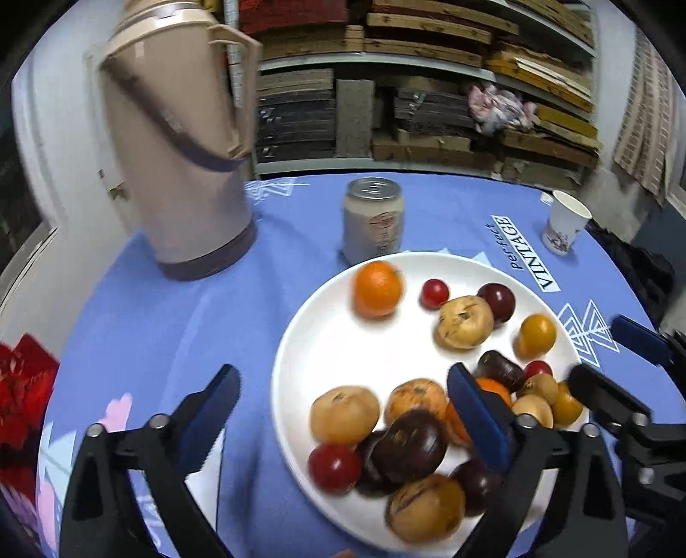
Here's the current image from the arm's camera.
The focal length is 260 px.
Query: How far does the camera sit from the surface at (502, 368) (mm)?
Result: 156 millimeters
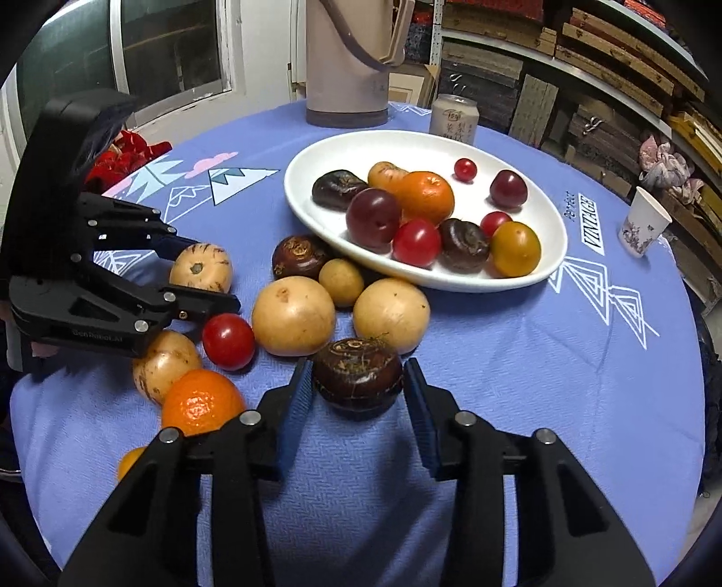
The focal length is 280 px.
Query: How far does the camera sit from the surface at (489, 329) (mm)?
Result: 164 millimeters
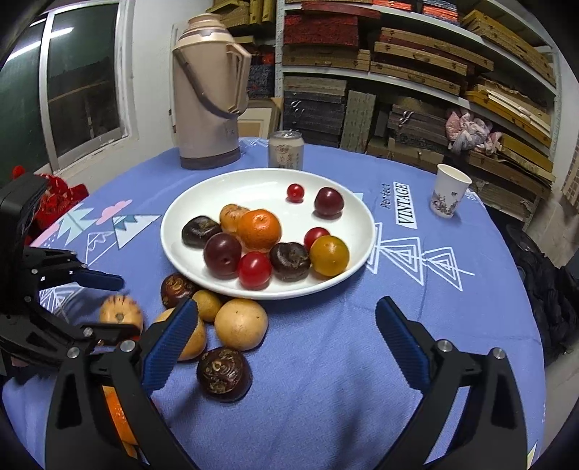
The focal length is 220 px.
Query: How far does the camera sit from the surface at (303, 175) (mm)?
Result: 354 millimeters
